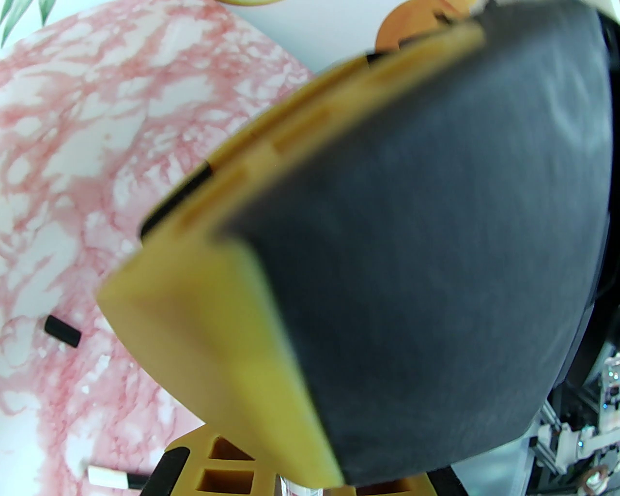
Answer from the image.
Input: Let me know whether the loose black cap at (x=62, y=331) is farther from the camera than 40 centimetres.
Output: No.
Input: Is the white-and-black pen at (x=111, y=477) nearer the camera than the point at (x=65, y=134) is?
Output: Yes.
Input: How far back from the lens is the point at (x=157, y=451), in centimeters? A rough figure will do. Leave out the unit.
Output: 20
Input: Work out how far the point at (x=157, y=451) is from the point at (x=65, y=134). (Unit: centimeters) A rough figure will do. Leave out the unit.
Output: 30
Input: Can you measure the white-and-black pen at (x=111, y=477) to the point at (x=88, y=46), in centimeters? A rough figure will do. Leave out the unit.
Output: 47
Input: What's the range from the camera to the point at (x=391, y=15), in centimeters? A rough figure will do. Leave out the unit.
Output: 43
Input: Find the distance between the point at (x=88, y=46) and the camera. (Unit: centimeters) A rough figure will do. Leave out the unit.
Output: 29
Input: Give the depth of the point at (x=161, y=407) relative to the camera. (Unit: centimeters) A rough figure will do. Leave out the unit.
Output: 22
